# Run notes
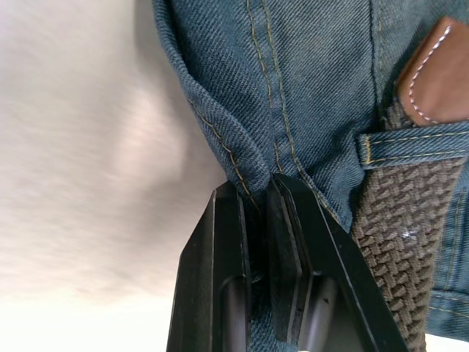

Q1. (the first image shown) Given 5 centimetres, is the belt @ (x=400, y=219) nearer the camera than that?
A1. no

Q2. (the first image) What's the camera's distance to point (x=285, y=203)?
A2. 7.3 centimetres

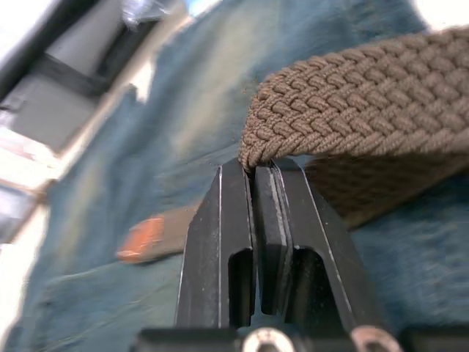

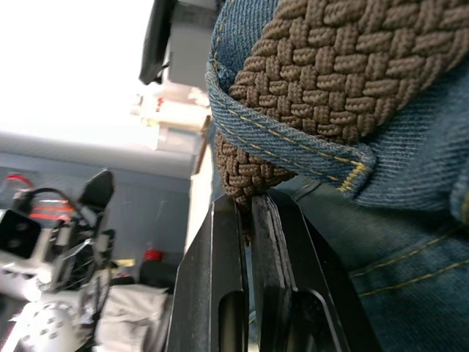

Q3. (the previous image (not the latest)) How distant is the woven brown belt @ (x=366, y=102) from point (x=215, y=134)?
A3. 14.5 centimetres

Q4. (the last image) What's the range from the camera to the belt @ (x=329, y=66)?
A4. 6.0 centimetres

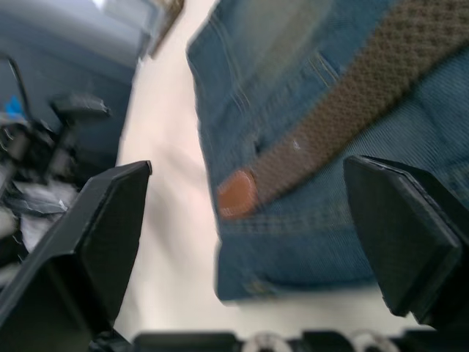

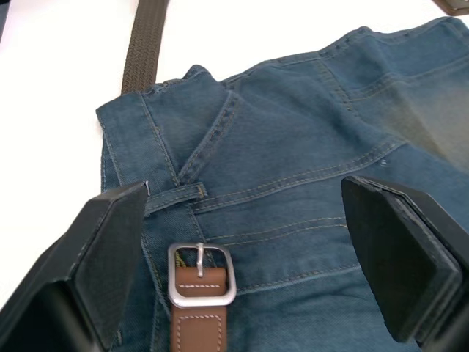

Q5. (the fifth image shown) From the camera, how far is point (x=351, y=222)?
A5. 9.4 centimetres

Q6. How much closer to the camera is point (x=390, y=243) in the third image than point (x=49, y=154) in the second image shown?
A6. 52.5 centimetres

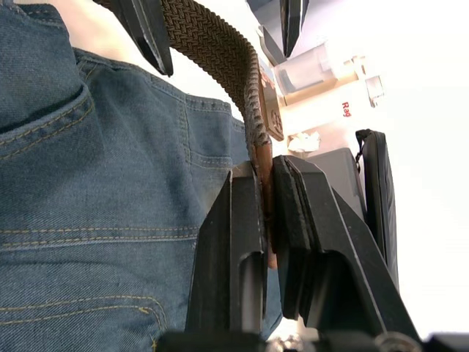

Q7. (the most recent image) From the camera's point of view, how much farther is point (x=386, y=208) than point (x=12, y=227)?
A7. 35.5 centimetres

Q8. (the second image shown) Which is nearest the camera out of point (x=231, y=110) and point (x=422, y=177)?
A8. point (x=422, y=177)

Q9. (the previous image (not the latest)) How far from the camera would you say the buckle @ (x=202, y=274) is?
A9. 15.0 centimetres

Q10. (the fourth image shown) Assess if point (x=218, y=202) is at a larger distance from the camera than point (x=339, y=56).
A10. yes

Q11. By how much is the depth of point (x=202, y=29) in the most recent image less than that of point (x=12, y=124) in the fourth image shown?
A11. 12.1 centimetres

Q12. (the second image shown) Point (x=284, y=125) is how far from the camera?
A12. 7.5 centimetres

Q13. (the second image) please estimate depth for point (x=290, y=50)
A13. 18.6 centimetres

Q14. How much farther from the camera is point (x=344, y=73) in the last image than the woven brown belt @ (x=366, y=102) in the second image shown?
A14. 53.5 centimetres

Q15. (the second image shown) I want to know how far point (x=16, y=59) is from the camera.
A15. 49.2 centimetres

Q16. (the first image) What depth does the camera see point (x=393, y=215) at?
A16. 10.8 centimetres

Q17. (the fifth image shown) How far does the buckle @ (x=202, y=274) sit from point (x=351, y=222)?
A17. 8.7 centimetres

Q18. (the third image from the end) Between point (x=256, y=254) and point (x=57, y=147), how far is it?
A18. 20.6 centimetres

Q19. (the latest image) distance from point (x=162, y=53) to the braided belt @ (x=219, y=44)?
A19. 2.7 centimetres

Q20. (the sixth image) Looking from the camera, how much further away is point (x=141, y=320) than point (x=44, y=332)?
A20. 5.3 centimetres

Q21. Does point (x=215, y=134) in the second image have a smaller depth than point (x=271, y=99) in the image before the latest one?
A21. yes

